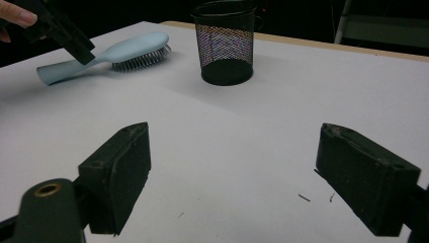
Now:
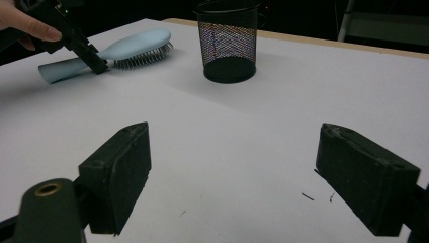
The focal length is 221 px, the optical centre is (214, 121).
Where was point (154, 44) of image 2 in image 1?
[152, 46]
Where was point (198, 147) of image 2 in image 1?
[196, 149]
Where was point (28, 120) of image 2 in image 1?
[26, 123]
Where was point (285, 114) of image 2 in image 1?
[282, 116]
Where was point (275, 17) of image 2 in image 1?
[272, 20]
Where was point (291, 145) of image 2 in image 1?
[288, 146]
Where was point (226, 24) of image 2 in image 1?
[223, 27]
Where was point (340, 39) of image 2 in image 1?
[336, 42]
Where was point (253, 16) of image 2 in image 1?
[250, 19]
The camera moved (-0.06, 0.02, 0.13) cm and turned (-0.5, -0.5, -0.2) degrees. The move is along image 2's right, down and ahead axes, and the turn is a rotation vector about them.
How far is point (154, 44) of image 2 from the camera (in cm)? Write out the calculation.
Same point in image 1: (152, 46)
Lens distortion: small
Without the rotation = (152, 46) rotated by (0.5, 0.5, 0.2) degrees = (154, 44)
Parallax in x = 154 - 154 = 0 px, too small to triangulate
Estimated depth ~ 37.3 cm
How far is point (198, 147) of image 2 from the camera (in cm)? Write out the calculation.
Same point in image 1: (196, 149)
Lens distortion: small
Without the rotation = (196, 149) rotated by (0.5, 0.5, 0.2) degrees = (198, 147)
Parallax in x = 198 - 198 = 0 px, too small to triangulate
Estimated depth ~ 22.9 cm
